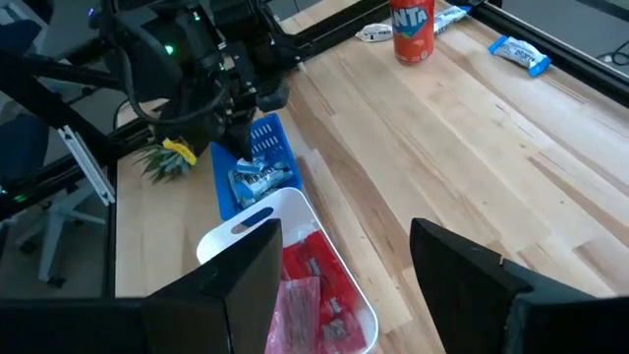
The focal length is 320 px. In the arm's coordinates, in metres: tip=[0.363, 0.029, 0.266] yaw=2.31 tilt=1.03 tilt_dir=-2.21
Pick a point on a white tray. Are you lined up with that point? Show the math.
White tray: pixel (287, 205)
Spot straight below the gripper: (414, 350)
Error right in the picture: about -0.120 m
Error up in the picture: about 0.154 m
Picture right, in the arm's axes = (cos(yaw), sin(yaw)) = (cos(2.31), sin(2.31)) = (-0.674, 0.739)
Picture up, in the arm's axes = (-sin(yaw), cos(yaw)) = (-0.739, -0.674)
Move = error right * picture right + error up * picture up = -0.120 * (-0.674, 0.739) + 0.154 * (-0.739, -0.674) = (-0.033, -0.192) m
Goal = tip + move = (0.363, 0.029) + (-0.033, -0.192) = (0.330, -0.163) m
Distance to move = sqrt((-0.033)^2 + (-0.192)^2) = 0.195 m
Lined up (within 0.02 m)? 0.195 >= 0.02, so no
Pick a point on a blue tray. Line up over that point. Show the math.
Blue tray: pixel (269, 142)
Spot straight below the gripper: (414, 350)
Error right in the picture: about -0.175 m
Error up in the picture: about 0.301 m
Picture right, in the arm's axes = (cos(yaw), sin(yaw)) = (cos(2.31), sin(2.31)) = (-0.674, 0.739)
Picture up, in the arm's axes = (-sin(yaw), cos(yaw)) = (-0.739, -0.674)
Move = error right * picture right + error up * picture up = -0.175 * (-0.674, 0.739) + 0.301 * (-0.739, -0.674) = (-0.104, -0.332) m
Goal = tip + move = (0.363, 0.029) + (-0.104, -0.332) = (0.259, -0.303) m
Distance to move = sqrt((-0.104)^2 + (-0.332)^2) = 0.348 m
Lined up before the move (within 0.02 m)? 0.348 >= 0.02, so no
